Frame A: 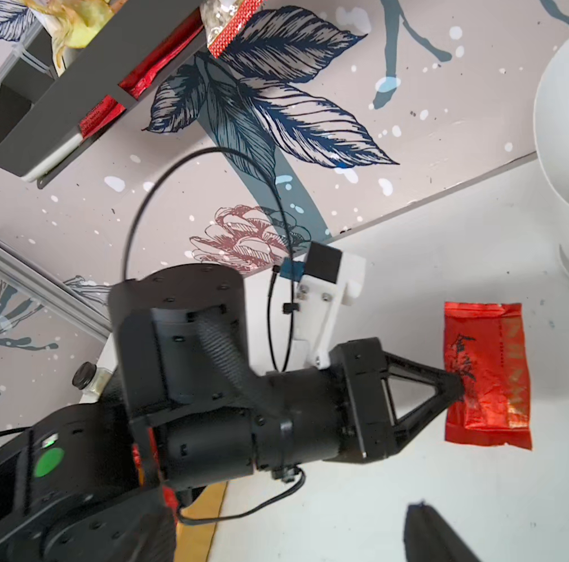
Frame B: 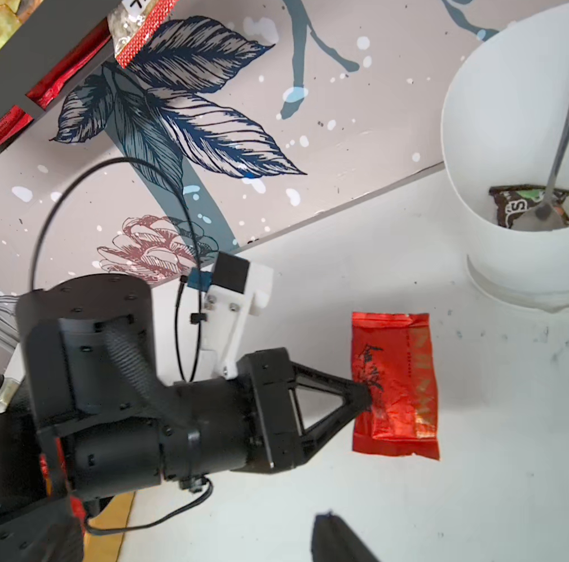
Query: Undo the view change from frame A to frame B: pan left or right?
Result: left
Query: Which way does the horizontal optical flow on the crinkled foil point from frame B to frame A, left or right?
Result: right
